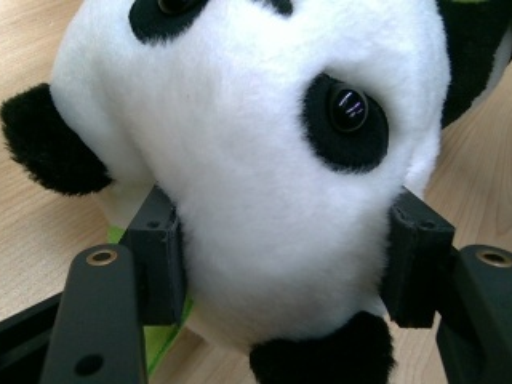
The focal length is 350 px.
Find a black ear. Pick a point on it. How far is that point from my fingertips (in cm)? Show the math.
Where the fingertips would meet: at (269, 198), depth ~ 11.2 cm
Black ear: at (52, 152), depth ~ 10.4 cm
Forward = object depth - fingertip depth = 10.4 - 11.2 = -0.8 cm
Right of the fingertips ~ -6.6 cm
Down from the fingertips ~ -1.4 cm
Straight-line distance = sqrt(forward**2 + right**2 + down**2) = sqrt((-0.8)**2 + (-6.6)**2 + (-1.4)**2) = 6.8 cm
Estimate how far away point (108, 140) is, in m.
0.104
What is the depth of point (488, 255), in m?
0.067
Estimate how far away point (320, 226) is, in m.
0.083
